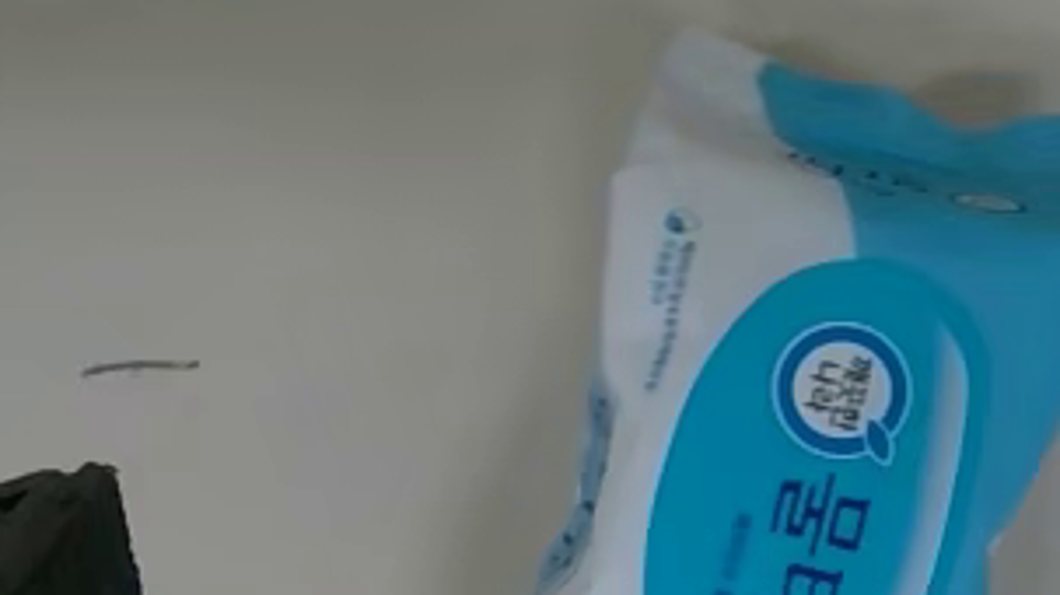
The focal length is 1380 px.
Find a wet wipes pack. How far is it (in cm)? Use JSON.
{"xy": [855, 292], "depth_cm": 20.4}
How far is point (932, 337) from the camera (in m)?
0.203
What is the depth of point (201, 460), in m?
0.267
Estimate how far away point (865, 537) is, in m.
0.202
